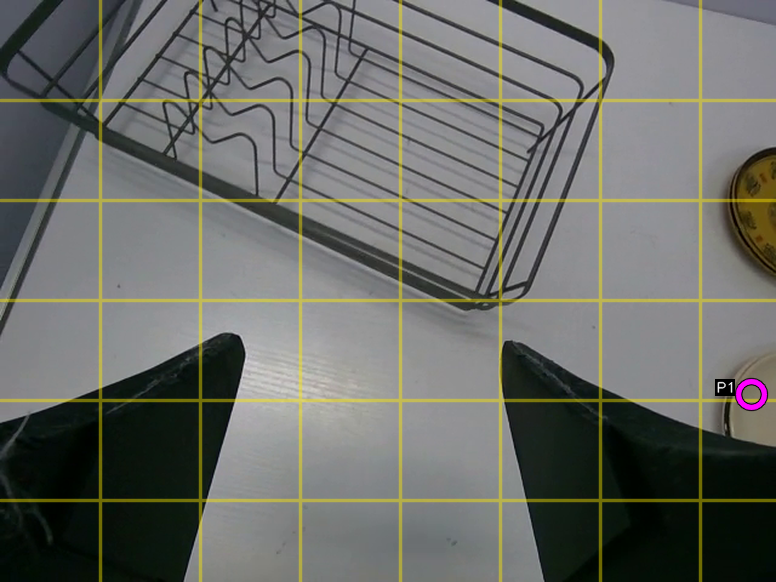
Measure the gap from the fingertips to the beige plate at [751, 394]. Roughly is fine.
About 44 centimeters
